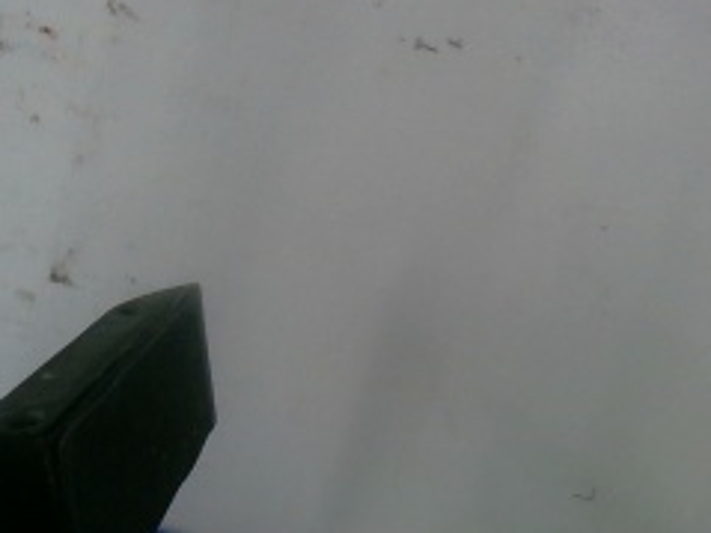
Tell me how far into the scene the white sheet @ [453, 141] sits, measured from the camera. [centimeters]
approx. 20.8 centimetres
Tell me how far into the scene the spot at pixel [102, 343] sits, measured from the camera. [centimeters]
approx. 7.8 centimetres
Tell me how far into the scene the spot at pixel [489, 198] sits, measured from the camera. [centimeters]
approx. 20.9 centimetres
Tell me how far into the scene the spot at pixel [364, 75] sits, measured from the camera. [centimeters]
approx. 20.7 centimetres
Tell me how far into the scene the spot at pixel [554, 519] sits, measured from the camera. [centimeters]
approx. 22.3 centimetres
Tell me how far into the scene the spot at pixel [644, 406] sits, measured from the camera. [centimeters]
approx. 21.4 centimetres
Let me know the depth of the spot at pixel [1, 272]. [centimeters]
approx. 22.9 centimetres
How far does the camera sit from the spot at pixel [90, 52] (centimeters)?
approx. 21.5 centimetres
